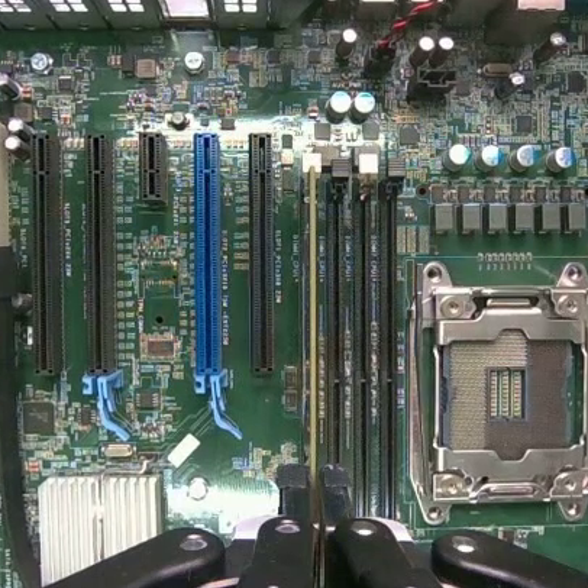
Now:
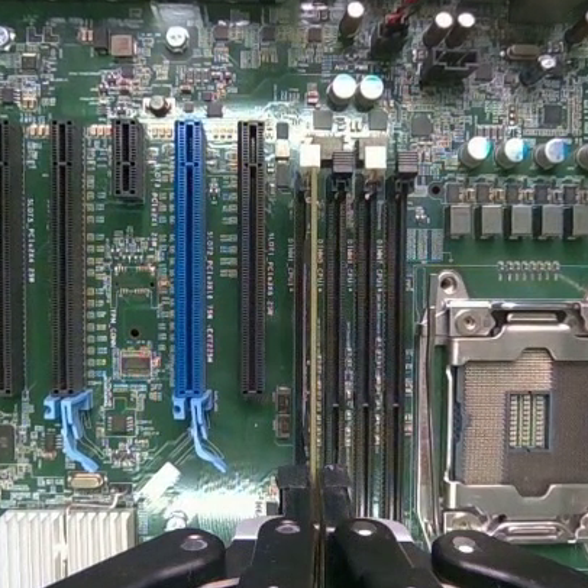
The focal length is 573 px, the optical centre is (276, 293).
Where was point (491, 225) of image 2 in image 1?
[471, 221]
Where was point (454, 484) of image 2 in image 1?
[441, 450]
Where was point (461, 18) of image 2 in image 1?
[442, 41]
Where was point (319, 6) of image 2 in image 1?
[318, 32]
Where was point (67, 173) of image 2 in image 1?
[100, 180]
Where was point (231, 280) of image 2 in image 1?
[243, 272]
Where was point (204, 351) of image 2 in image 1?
[221, 334]
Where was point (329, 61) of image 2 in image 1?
[327, 80]
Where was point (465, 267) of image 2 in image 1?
[449, 258]
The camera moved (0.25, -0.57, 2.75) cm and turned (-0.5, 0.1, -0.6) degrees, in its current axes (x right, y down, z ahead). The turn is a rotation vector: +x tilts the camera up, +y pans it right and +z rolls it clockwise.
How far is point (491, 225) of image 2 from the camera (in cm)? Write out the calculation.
Match in image 1: (471, 221)
Lens distortion: small
Corrected for the turn = (471, 221) rotated by (0.5, -0.1, 0.6) degrees = (471, 218)
Shift in x = 471 − 491 = -20 px
Pixels from centre = 471 − 276 = 195 px
Depth = (focal length × move right − pixels from centre × move ahead) / shift = (573 × 0.25 − 195 × 2.75) / (-20) = (143.25 − 536.25) / (-20) = -393 / (-20) = 19.6 cm
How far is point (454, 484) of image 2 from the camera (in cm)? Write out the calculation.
Match in image 1: (441, 450)
Lens distortion: small
Corrected for the turn = (441, 450) rotated by (0.5, -0.1, 0.6) degrees = (438, 446)
Shift in y = 446 − 484 = -38 px
Pixels from centre = 446 − 293 = 153 px
Depth = (focal length × move down − pixels from centre × move ahead) / shift = (573 × (-0.57) − 153 × 2.75) / (-38) = (-326.61 − 420.75) / (-38) = -747.36 / (-38) = 19.7 cm
